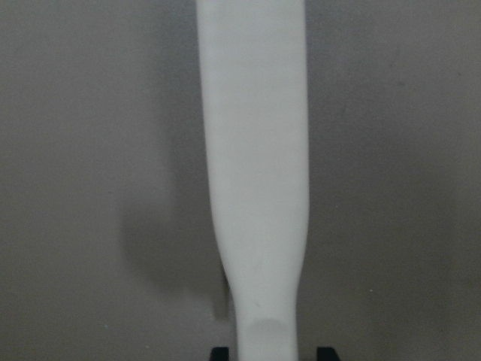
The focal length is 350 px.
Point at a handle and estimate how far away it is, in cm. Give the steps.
Pixel: (255, 150)
Edge pixels: (208, 181), (308, 178)
Span in the image = √((308 − 208)² + (181 − 178)²) = 100 px
Physical span ≈ 3.8 cm
Depth = focal length × physical span / span in the image = 350 × 3.8 / 100 = 13.3 cm
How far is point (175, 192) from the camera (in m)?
0.192
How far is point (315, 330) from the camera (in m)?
0.190
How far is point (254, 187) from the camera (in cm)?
12.7
